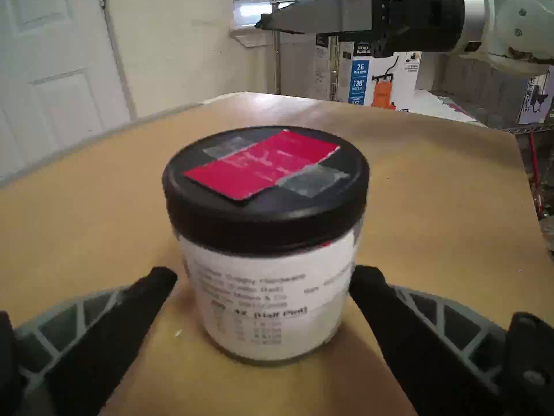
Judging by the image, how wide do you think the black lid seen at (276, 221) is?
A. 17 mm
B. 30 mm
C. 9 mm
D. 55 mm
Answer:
D
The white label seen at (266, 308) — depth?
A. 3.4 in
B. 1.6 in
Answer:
A
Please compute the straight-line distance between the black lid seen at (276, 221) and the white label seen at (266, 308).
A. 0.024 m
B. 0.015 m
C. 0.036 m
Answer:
C
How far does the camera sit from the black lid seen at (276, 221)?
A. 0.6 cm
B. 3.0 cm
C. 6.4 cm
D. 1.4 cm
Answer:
C
